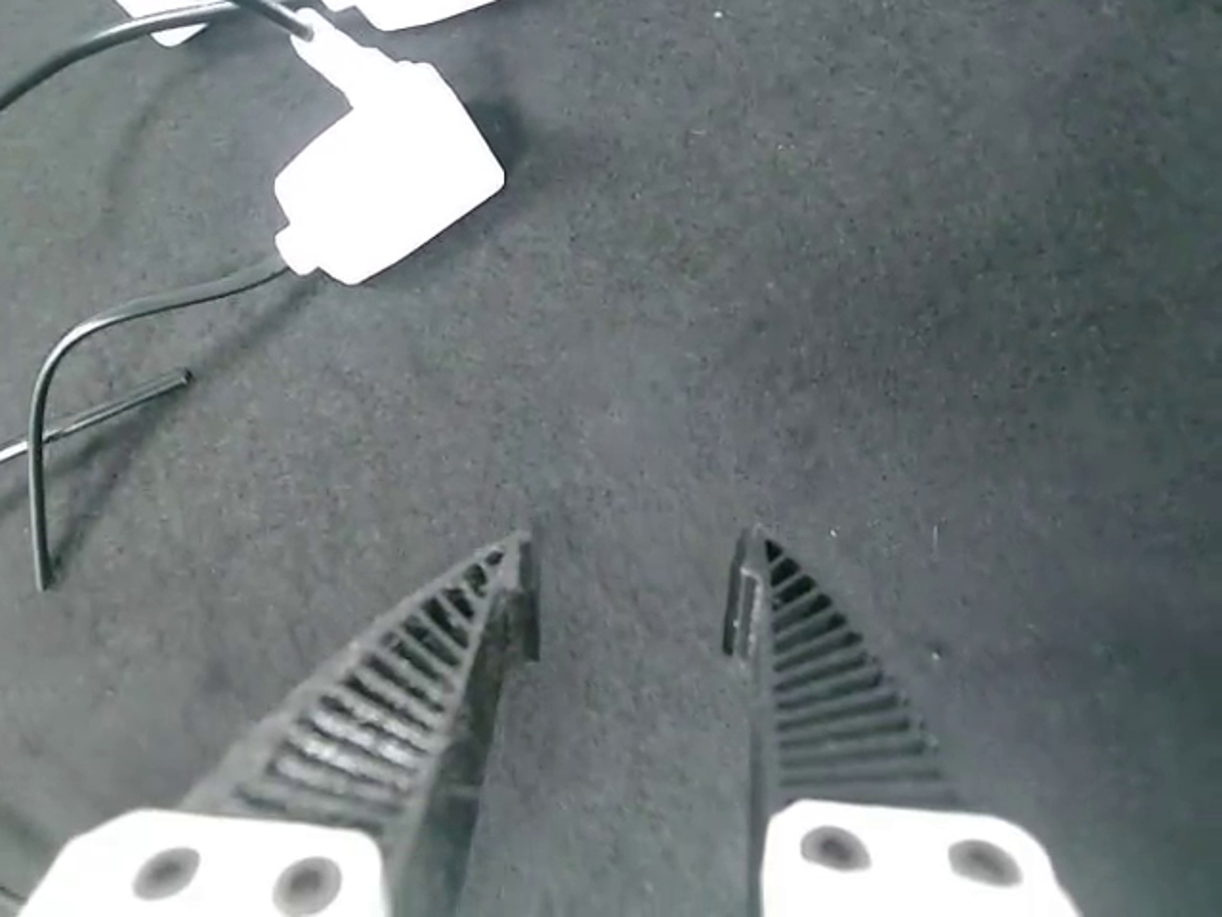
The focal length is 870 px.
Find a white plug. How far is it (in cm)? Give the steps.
Pixel: (405, 163)
Endpoints: (378, 272), (404, 61)
Apparent size = sqrt((404 - 378)**2 + (272 - 61)**2) = 213 px
Actual size ~ 4.8 cm
Distance = focal length * actual size / apparent size = 870 * 4.8 / 213 = 19.6 cm
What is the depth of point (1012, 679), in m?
0.168
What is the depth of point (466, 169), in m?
0.202
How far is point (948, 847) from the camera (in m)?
0.079
